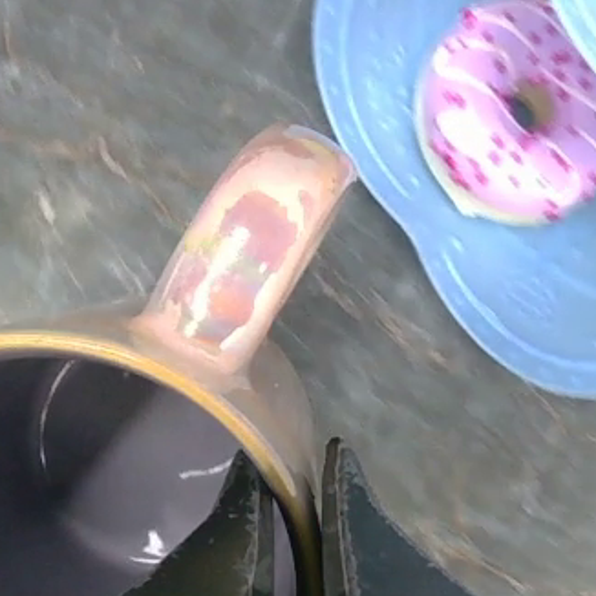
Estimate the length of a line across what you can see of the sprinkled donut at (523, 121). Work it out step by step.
True size: about 6.4 cm
Edges: (450, 32), (576, 205)
Size in pixels = sqrt((576 - 450)^2 + (205 - 32)^2) = 214 px
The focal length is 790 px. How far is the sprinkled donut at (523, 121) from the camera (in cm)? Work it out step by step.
Depth = focal length * true size / size in pixels = 790 * 6.4 / 214 = 23.6 cm
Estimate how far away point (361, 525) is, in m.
0.102
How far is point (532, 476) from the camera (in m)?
0.274
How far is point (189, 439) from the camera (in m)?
0.183
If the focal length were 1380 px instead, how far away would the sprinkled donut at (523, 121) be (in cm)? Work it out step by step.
Depth = focal length * true size / size in pixels = 1380 * 6.4 / 214 = 41.3 cm
